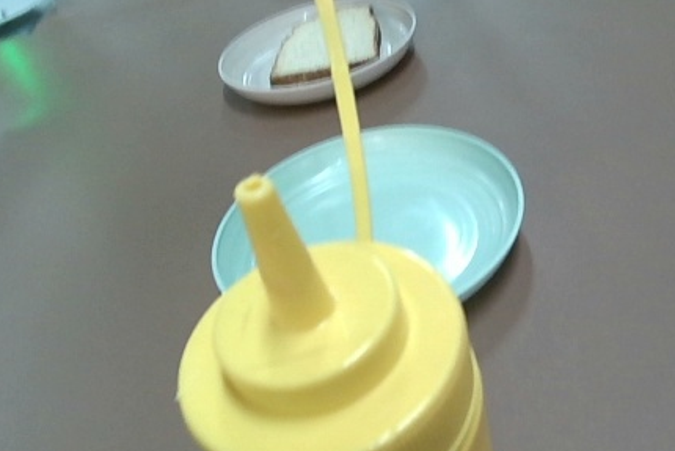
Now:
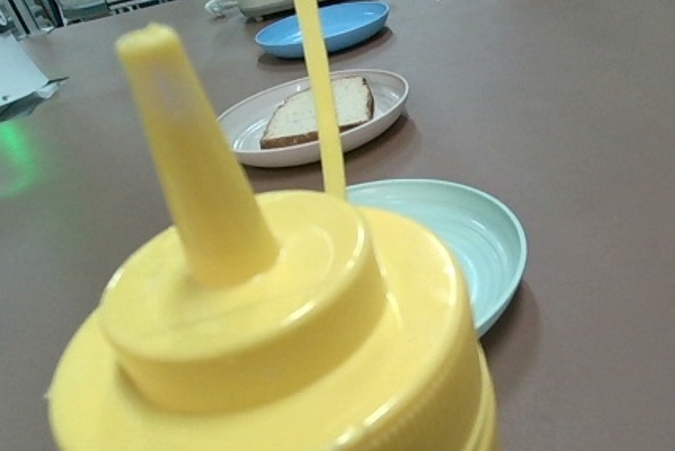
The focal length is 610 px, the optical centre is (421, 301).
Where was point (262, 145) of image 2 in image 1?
[272, 81]
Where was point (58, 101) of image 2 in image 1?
[60, 18]
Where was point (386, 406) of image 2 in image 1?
[410, 416]
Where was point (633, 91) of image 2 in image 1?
[638, 30]
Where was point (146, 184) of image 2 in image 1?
[159, 118]
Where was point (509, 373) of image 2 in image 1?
[503, 320]
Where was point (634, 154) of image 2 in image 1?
[633, 102]
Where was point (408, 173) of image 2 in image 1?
[415, 115]
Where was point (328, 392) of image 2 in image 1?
[372, 406]
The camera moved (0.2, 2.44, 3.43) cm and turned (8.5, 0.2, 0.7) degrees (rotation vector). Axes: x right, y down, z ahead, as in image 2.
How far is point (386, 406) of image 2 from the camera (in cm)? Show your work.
In image 1: (410, 416)
Lens distortion: small
With the camera's turn undone = (410, 416) rotated by (-8.5, -0.2, -0.7) degrees = (409, 513)
Shift in y = 513 - 406 = 107 px
Pixels from centre = 513 - 301 = 212 px
Depth = (focal length × move down - pixels from centre × move ahead) / shift = (610 × 2.44 - 212 × 3.43) / 107 = (1488.4 - 727.16) / 107 = 761.24 / 107 = 7.1 cm
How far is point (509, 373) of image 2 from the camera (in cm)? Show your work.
In image 1: (503, 320)
Lens distortion: small
With the camera's turn undone = (503, 320) rotated by (-8.5, -0.2, -0.7) degrees = (503, 411)
Shift in y = 411 - 373 = 38 px
Pixels from centre = 411 - 301 = 110 px
Depth = (focal length × move down - pixels from centre × move ahead) / shift = (610 × 2.44 - 110 × 3.43) / 38 = (1488.4 - 377.3) / 38 = 1111.1 / 38 = 29.2 cm
